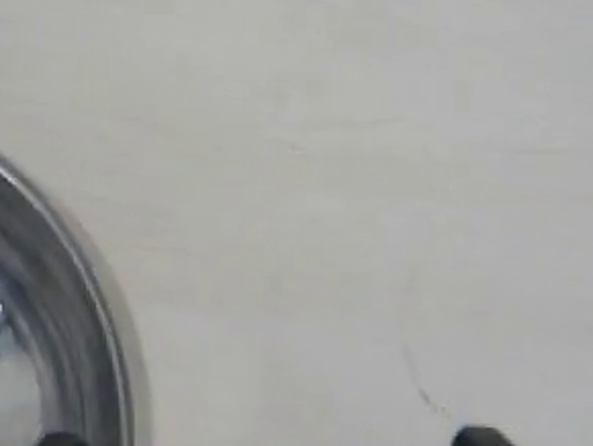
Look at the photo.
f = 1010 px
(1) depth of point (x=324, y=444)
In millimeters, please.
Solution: 235
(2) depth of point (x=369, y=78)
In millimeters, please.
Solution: 244
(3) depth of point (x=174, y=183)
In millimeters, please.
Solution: 245
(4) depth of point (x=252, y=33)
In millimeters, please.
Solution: 247
